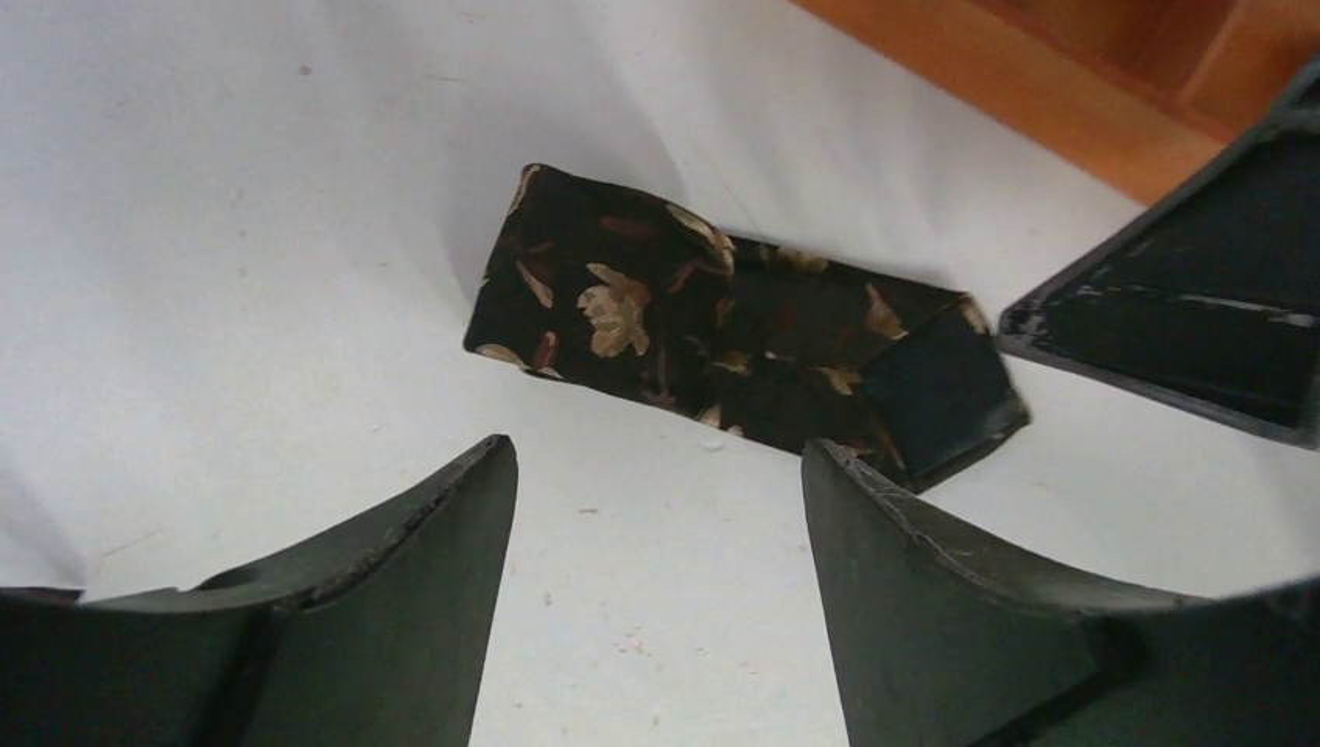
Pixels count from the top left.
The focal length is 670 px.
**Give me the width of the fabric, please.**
3.0 inches

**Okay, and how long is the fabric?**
8.1 inches

